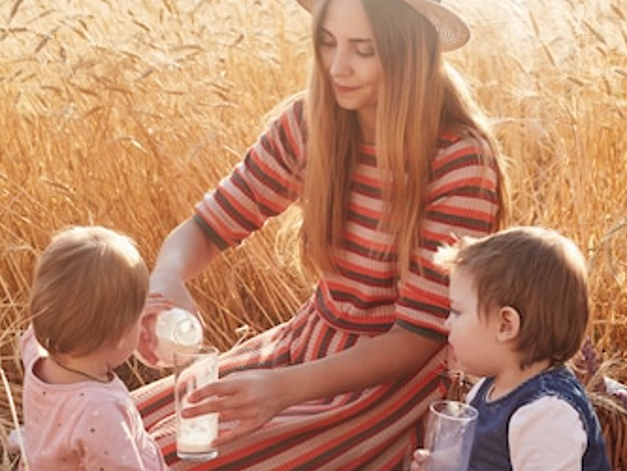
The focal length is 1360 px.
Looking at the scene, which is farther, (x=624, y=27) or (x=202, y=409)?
(x=624, y=27)

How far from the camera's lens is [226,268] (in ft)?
11.3

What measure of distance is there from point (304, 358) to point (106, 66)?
44.9 inches

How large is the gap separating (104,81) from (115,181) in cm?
27

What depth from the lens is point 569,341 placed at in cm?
227

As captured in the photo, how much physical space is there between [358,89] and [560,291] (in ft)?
2.19

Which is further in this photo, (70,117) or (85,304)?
(70,117)

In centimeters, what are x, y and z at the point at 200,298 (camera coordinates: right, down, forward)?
(-29, 16, 350)

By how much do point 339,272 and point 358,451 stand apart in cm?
38

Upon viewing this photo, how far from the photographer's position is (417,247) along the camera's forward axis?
2.69 metres

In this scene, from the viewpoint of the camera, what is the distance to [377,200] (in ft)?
9.21

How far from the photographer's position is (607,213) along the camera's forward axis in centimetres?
318

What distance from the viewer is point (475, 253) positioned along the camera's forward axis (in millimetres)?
2271

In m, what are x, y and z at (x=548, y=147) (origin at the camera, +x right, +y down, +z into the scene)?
(0.64, -0.24, 3.67)

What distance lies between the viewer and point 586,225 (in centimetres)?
316

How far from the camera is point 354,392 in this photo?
9.06ft

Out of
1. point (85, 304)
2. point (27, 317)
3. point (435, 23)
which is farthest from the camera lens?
point (27, 317)

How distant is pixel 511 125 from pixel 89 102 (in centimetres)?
117

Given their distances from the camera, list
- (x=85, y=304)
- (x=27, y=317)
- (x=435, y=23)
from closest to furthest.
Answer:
(x=85, y=304) < (x=435, y=23) < (x=27, y=317)

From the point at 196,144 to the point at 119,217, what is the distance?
29cm

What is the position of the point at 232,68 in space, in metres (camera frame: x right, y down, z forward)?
(-0.24, -0.49, 3.99)

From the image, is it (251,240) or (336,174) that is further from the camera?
(251,240)

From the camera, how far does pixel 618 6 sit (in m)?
3.44
